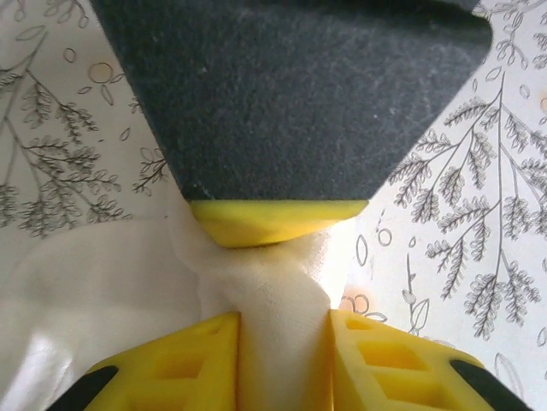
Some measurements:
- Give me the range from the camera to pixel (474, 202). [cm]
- Relative to the camera, pixel (474, 202) sits at a depth of 14.1 cm.
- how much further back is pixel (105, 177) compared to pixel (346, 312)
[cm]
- The range offset of pixel (105, 177) beyond pixel (346, 312) is 3.3 cm.
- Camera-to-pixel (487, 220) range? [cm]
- Pixel (487, 220) is at a depth of 14.0 cm.
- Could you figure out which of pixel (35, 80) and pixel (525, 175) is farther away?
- Between pixel (35, 80) and pixel (525, 175), the more distant from the lens is pixel (525, 175).
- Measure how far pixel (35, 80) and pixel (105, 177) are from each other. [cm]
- The Euclidean distance from pixel (35, 80) to pixel (105, 177) measures 4.7 cm.
